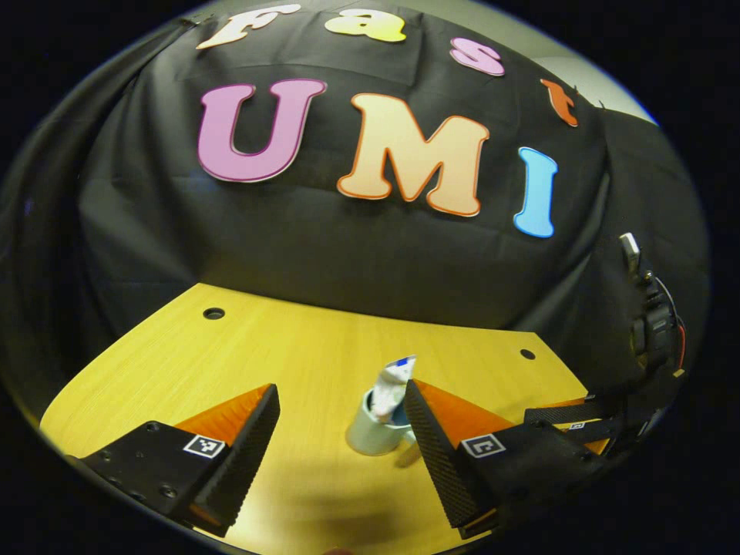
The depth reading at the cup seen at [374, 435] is 23 centimetres.
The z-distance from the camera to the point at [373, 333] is 60 centimetres.
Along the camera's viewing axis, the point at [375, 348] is 54 centimetres out.
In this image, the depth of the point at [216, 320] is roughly 48 centimetres.
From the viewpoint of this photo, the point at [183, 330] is 40 centimetres away.
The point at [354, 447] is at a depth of 26 centimetres.
